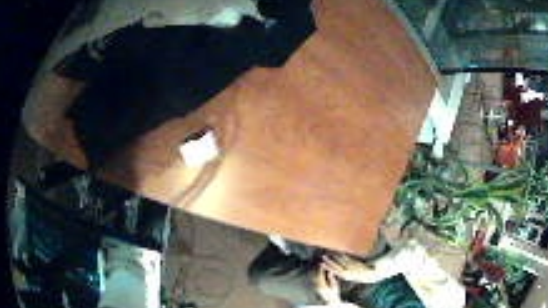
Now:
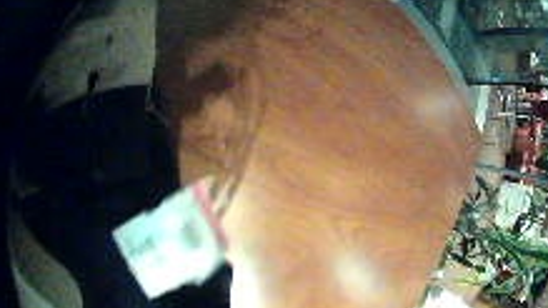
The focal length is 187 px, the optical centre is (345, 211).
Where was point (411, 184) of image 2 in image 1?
[367, 73]
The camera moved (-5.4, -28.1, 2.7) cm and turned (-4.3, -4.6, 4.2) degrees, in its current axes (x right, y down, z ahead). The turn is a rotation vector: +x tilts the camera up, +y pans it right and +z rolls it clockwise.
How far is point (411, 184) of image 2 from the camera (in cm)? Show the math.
Match in image 1: (367, 73)
Lens distortion: too large to triangulate
Estimated depth ≈ 28.8 cm
